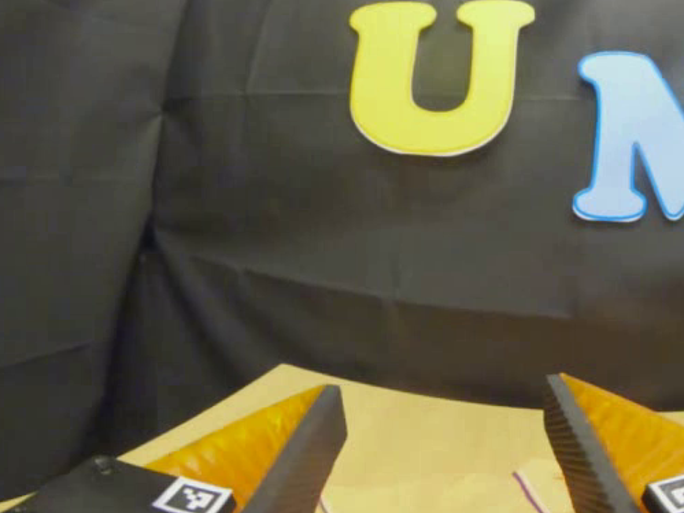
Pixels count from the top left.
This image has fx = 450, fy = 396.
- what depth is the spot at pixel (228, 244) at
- It's about 90.3 cm away.
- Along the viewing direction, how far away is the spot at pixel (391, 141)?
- 73.9 cm, roughly.
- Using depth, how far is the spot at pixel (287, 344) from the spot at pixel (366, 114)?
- Just about 52.2 cm.
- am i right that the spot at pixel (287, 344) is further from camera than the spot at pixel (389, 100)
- Yes
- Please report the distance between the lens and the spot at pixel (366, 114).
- The depth is 75.2 cm.
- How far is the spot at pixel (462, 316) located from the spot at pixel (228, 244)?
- 49.8 cm or so.
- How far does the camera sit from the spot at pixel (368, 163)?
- It's roughly 75.1 cm from the lens.
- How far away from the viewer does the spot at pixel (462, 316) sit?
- I'd estimate 69.8 cm.
